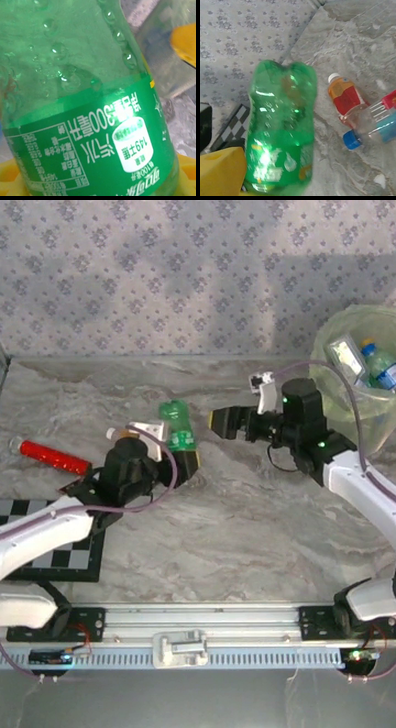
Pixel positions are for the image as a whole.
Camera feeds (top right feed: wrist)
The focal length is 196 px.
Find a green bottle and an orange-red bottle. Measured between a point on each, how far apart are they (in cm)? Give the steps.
Green bottle: at (282, 132), depth ≈ 15.4 cm
Orange-red bottle: at (344, 97), depth ≈ 36.3 cm
Gap in the image plane ≈ 6.8 cm
Depth gap = 36.3 − 15.4 = 20.9 cm
Distance = √(gap in the image plane² + depth gap²) = √(6.8² + 20.9²) = 22.0 cm
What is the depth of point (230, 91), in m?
0.678
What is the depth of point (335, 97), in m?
0.380
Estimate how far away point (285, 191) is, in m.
0.151
